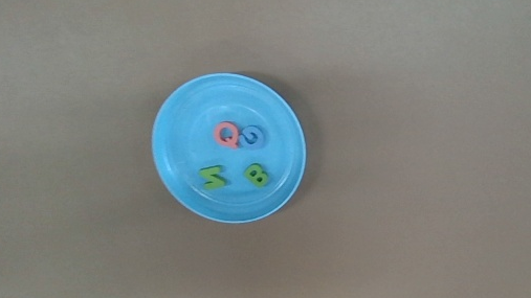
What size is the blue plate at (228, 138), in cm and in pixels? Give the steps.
True size ≈ 19.6 cm
Edge pixels: (173, 93), (284, 203)
Apparent size = √((284 − 173)² + (203 − 93)²) = 156 px
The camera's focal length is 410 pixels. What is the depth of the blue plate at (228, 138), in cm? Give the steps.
Depth = focal length × true size / apparent size = 410 × 19.6 / 156 = 51.5 cm
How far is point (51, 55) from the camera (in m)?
0.511
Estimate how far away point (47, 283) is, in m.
0.630
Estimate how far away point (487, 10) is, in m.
0.474
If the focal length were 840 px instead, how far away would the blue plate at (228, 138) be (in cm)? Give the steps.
Depth = focal length × true size / apparent size = 840 × 19.6 / 156 = 105.5 cm
